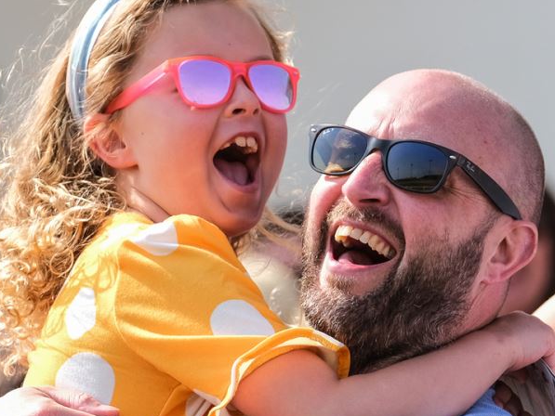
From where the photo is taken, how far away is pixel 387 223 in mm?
4785

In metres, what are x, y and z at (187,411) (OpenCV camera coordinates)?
(-0.14, 0.32, 4.70)

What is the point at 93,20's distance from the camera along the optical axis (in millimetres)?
5509

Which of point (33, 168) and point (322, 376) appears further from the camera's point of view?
point (33, 168)

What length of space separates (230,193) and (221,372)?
0.76 m

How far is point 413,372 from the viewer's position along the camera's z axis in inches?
177

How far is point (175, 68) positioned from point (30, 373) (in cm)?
59

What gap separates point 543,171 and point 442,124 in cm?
29

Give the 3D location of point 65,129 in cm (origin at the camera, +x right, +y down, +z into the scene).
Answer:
(-40, -15, 562)

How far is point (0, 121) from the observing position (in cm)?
636

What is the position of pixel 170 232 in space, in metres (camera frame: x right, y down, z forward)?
(-0.17, 0.04, 4.71)

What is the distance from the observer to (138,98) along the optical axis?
5.19 metres

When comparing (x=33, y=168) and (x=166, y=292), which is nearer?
(x=166, y=292)

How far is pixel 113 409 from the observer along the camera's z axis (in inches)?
183

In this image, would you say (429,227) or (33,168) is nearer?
(429,227)

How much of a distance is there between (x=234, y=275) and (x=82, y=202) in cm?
69

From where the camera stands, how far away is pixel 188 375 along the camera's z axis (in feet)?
14.7

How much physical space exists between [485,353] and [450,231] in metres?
0.30

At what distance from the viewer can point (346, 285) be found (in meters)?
4.78

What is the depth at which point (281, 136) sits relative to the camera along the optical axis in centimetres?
535

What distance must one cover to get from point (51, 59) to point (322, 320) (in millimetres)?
1383
